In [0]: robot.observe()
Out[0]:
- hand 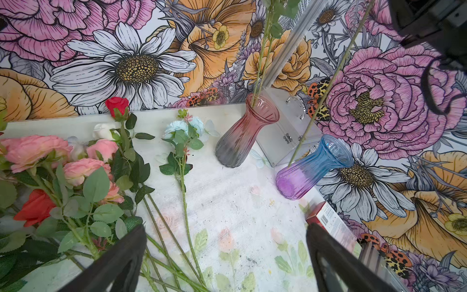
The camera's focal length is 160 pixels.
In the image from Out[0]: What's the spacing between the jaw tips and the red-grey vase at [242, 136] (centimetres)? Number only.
36.7
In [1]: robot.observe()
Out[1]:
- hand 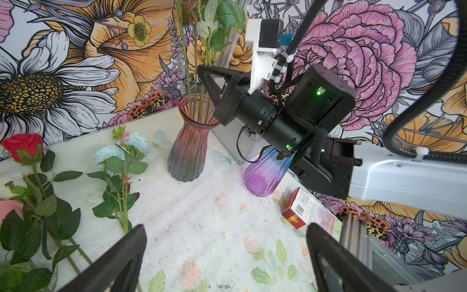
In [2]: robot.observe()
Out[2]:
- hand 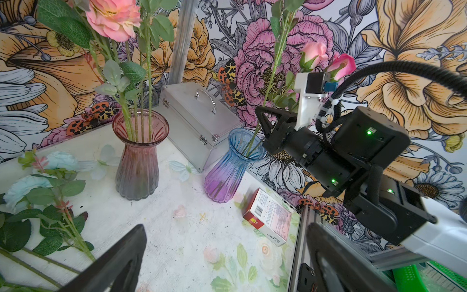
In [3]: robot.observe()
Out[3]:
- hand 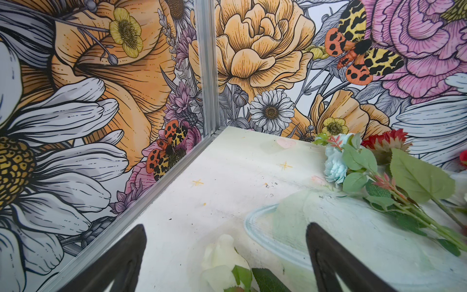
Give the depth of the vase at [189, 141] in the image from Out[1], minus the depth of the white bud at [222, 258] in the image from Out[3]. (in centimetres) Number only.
20.0
